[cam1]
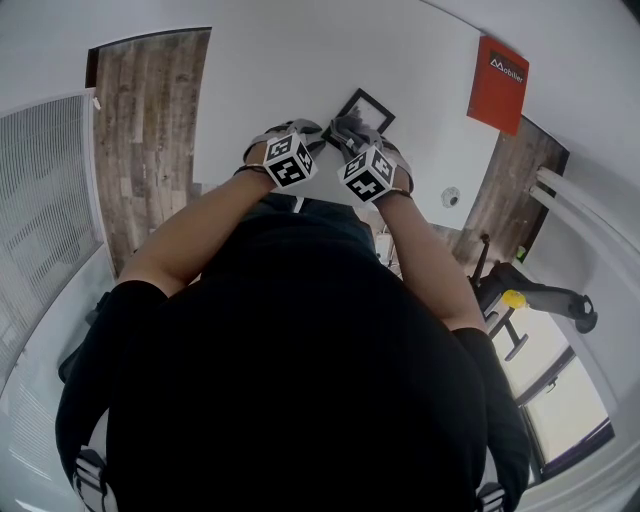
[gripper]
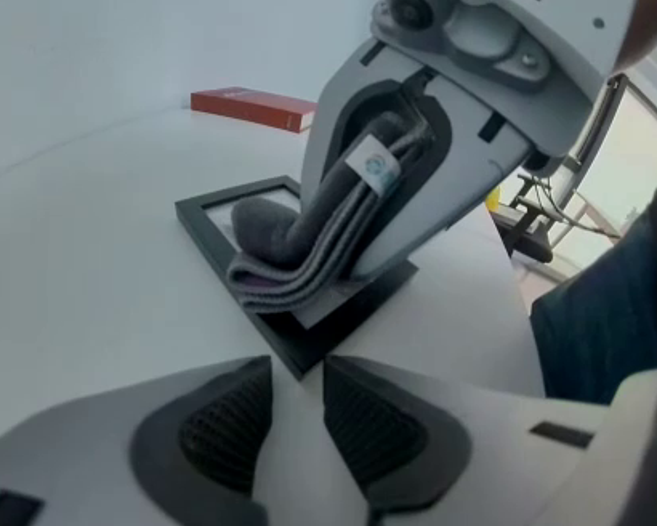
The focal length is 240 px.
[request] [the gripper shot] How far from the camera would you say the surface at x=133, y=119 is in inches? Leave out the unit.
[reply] 12
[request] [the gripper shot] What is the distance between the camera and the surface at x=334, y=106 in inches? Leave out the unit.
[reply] 5
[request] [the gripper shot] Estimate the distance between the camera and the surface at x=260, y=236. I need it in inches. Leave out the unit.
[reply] 5
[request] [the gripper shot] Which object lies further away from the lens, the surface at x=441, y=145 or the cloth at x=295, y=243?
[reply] cloth at x=295, y=243
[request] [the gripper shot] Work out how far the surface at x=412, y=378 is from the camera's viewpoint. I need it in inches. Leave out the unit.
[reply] 4
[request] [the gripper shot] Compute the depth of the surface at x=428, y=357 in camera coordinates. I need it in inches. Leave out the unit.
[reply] 5
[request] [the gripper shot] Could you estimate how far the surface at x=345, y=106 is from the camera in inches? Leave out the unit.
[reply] 4
